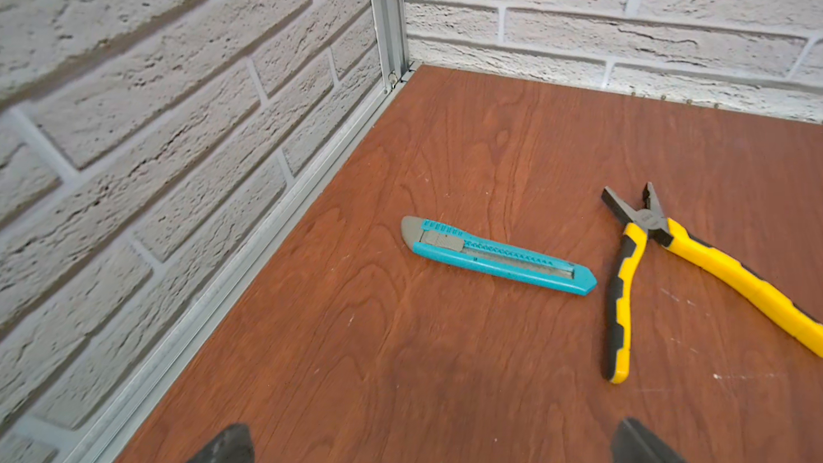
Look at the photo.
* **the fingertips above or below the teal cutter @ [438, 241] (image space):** Below
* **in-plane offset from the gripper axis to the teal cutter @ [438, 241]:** 2 mm right; 65 mm down
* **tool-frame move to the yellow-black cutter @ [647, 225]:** 172 mm right; 53 mm down; 208 mm forward
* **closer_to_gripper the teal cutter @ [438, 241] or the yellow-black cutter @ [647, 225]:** The teal cutter
